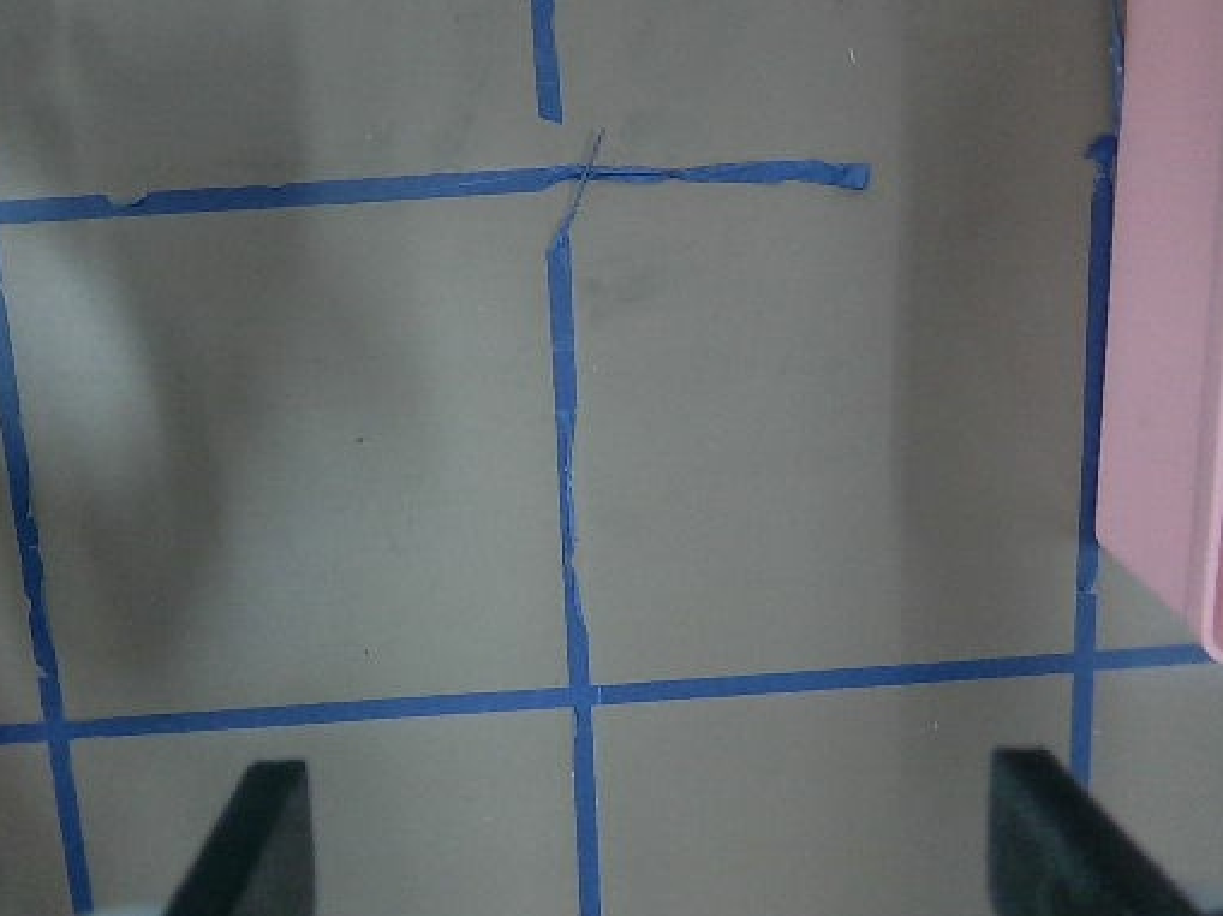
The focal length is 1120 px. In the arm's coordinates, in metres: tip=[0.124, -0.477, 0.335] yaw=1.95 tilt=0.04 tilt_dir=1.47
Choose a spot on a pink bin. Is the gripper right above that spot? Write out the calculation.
Pink bin: pixel (1214, 364)
Where the gripper would land: (569, 419)
Error right in the picture ≈ 0.229 m
Error up in the picture ≈ 0.028 m
Picture right, in the arm's axes = (cos(yaw), sin(yaw)) = (cos(1.95), sin(1.95)) = (-0.370, 0.929)
Picture up, in the arm's axes = (-sin(yaw), cos(yaw)) = (-0.929, -0.370)
Move = error right · picture right + error up · picture up = 0.229 · (-0.370, 0.929) + 0.028 · (-0.929, -0.370) = (-0.111, 0.202) m
New position = tip + move = (0.124, -0.477) + (-0.111, 0.202) = (0.013, -0.275) m
Length of the move = √((-0.111)² + 0.202²) = 0.230 m
Lined up (within 0.02 m)? 0.230 ≥ 0.02, so no
